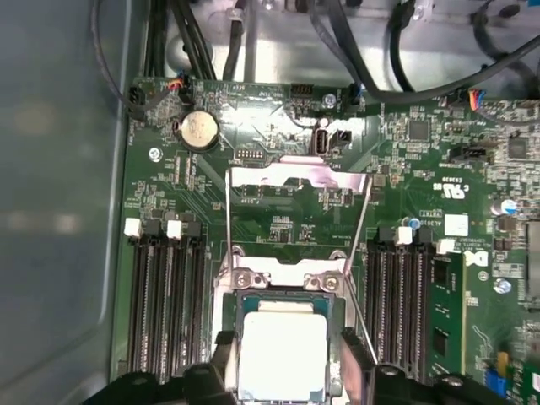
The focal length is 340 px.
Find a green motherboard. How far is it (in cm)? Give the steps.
Position in the image: (441, 166)
Edges: (129, 230), (528, 231)
Size in the image = sqrt((528 - 129)^2 + (231 - 230)^2) = 399 px
True size: about 21.6 cm
Distance = focal length * true size / size in the image = 340 * 21.6 / 399 = 18.4 cm
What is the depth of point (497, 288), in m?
0.184
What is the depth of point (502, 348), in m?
0.182
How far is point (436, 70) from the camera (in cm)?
20.6
